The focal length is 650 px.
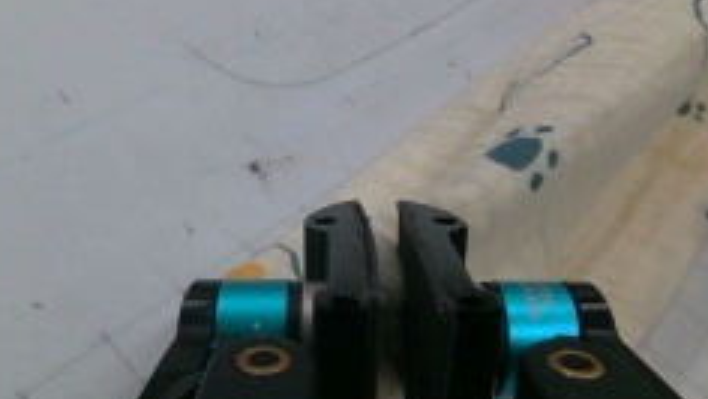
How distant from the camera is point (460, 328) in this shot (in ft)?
0.258

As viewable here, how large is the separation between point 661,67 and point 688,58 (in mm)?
14

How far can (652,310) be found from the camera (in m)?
0.174

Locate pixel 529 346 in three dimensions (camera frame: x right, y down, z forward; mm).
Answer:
(22, 18, 82)

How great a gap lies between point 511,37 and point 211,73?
4.43 inches

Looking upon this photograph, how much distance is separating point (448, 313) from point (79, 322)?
0.092m

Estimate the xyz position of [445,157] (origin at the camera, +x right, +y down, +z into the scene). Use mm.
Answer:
(25, -11, 184)

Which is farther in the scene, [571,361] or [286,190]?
[286,190]

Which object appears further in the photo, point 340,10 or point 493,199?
point 340,10

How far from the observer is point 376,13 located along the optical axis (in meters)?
0.235

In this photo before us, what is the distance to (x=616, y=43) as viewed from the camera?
0.188 metres

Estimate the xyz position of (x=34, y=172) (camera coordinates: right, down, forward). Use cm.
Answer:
(-8.0, -0.7, 15.9)

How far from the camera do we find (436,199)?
135 millimetres

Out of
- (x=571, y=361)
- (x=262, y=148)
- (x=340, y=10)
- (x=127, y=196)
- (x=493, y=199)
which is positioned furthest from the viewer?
(x=340, y=10)

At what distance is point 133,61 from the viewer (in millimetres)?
193

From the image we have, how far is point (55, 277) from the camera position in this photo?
142 mm

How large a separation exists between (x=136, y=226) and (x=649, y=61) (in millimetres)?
142

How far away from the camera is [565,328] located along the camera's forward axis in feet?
0.272

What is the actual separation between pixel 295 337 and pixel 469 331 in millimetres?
22

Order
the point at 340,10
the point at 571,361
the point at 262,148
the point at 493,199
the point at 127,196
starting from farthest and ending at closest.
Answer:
the point at 340,10 > the point at 262,148 > the point at 127,196 > the point at 493,199 > the point at 571,361

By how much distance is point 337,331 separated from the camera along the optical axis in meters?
0.079

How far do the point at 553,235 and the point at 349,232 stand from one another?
0.086 metres
